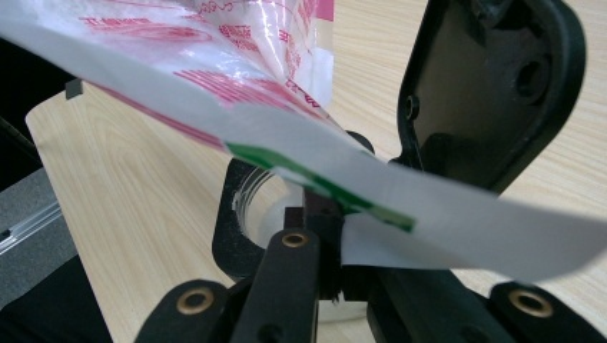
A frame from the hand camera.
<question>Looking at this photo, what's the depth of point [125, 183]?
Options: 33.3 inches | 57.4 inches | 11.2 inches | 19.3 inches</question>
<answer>11.2 inches</answer>
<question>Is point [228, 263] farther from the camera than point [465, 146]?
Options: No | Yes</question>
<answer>Yes</answer>
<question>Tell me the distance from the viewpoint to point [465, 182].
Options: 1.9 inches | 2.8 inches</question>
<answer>2.8 inches</answer>
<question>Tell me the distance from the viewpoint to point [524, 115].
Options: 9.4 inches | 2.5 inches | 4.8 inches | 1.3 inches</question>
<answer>2.5 inches</answer>
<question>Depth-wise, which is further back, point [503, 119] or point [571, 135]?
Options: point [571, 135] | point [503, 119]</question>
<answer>point [571, 135]</answer>
